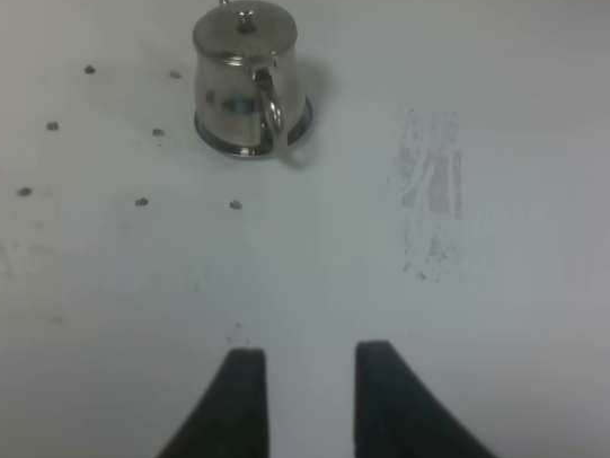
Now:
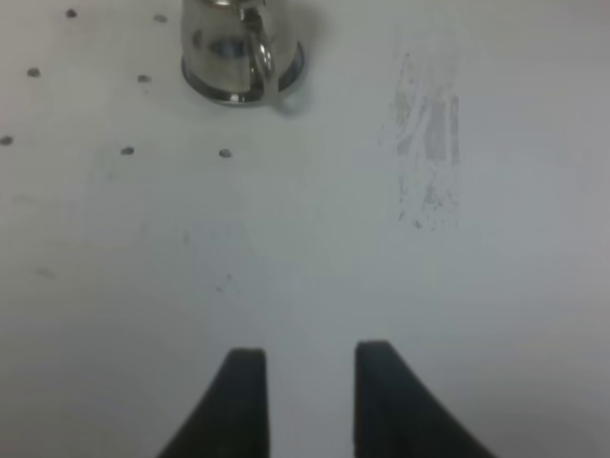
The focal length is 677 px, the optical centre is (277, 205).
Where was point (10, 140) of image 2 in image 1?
[29, 191]
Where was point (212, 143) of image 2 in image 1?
[223, 195]
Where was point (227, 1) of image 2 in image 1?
[239, 62]
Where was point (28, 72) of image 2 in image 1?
[47, 126]
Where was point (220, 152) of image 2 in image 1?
[230, 204]
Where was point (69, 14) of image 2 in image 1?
[87, 70]
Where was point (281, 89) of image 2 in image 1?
[290, 143]
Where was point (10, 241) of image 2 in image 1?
[27, 290]
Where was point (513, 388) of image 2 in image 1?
[518, 440]
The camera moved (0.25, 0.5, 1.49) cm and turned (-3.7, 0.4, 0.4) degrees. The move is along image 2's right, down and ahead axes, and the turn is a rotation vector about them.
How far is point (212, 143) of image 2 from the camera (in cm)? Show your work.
Same point in image 1: (223, 195)
Lens distortion: small
With the camera's turn undone = (223, 195) rotated by (3.7, -0.4, -0.4) degrees = (218, 152)
Disparity in y = 152 - 143 = 9 px, too small to triangulate
Estimated depth ~ 48.5 cm
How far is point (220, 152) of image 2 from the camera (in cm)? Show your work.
Same point in image 1: (230, 204)
Lens distortion: small
With the camera's turn undone = (230, 204) rotated by (3.7, -0.4, -0.4) degrees = (225, 161)
Disparity in y = 161 - 152 = 9 px, too small to triangulate
Estimated depth ~ 47.9 cm
